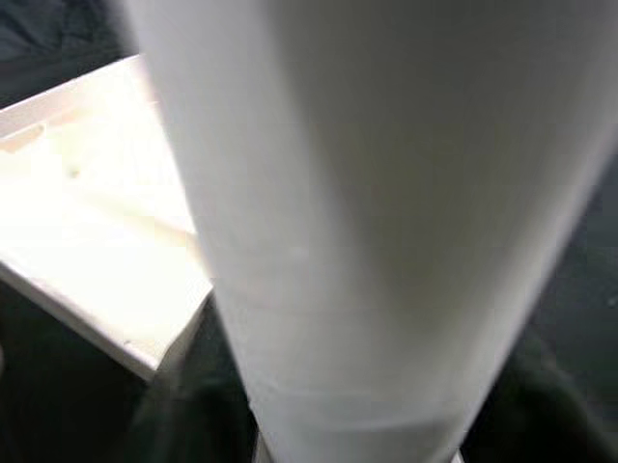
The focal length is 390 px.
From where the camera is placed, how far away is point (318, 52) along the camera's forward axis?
0.066 m

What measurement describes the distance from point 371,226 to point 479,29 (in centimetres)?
3.7

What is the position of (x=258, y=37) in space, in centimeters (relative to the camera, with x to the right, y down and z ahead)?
(-0.9, -3.6, 7.3)

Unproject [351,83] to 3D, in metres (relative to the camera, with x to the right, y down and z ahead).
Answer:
(0.007, -0.023, 0.064)

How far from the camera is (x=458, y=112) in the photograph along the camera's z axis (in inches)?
2.63

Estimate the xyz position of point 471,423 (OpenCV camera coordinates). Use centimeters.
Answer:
(2.7, 3.3, 6.5)

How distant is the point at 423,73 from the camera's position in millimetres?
63

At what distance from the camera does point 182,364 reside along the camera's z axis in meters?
0.064

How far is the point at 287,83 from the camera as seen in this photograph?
7.0cm

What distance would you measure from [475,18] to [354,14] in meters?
0.020

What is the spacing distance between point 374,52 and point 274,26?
0.065ft

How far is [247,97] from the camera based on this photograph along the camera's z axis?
0.078 metres

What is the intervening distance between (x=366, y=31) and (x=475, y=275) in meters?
0.048

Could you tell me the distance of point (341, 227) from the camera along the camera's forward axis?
68 millimetres

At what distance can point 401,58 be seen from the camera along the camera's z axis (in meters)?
0.063

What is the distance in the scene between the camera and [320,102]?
0.066 m
